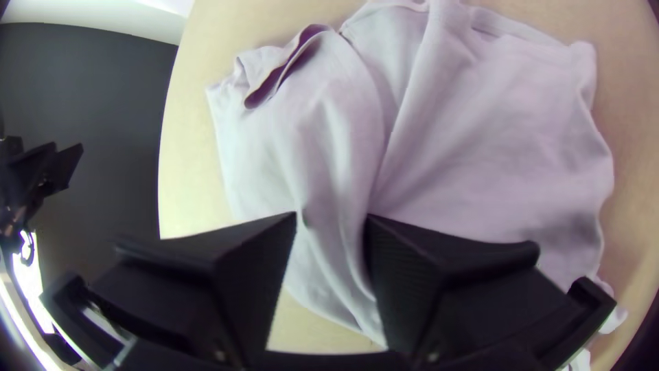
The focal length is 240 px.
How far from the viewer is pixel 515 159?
99 mm

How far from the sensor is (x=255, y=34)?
0.247 metres

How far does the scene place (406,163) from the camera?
11.6 cm

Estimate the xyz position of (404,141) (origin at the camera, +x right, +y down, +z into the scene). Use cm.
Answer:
(3.8, -0.7, 11.4)

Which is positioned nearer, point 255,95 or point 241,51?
point 255,95

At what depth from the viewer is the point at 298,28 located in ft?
0.677

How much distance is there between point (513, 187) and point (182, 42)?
605 mm

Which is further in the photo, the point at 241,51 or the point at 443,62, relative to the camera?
the point at 241,51

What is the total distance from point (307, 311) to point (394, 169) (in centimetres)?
17.7

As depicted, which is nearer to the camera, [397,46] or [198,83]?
[397,46]

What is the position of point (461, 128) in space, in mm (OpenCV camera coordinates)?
(69, -15, 108)

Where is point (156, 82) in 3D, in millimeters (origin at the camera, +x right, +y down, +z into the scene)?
(-1033, -449, 1087)

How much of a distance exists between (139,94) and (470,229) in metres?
1.543

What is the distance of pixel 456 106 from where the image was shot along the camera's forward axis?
4.30 inches

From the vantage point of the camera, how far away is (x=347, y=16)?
17.6 cm

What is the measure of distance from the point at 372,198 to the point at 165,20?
1.148m

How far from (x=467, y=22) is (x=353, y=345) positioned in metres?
0.271

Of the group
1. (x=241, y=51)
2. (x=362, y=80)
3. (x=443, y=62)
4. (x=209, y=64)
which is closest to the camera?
(x=443, y=62)

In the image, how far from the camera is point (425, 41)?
106 millimetres

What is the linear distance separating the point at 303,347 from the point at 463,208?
0.235m

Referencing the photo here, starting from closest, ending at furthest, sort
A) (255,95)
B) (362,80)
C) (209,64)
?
1. (362,80)
2. (255,95)
3. (209,64)

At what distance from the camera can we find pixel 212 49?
312 mm

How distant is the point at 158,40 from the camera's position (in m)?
1.021
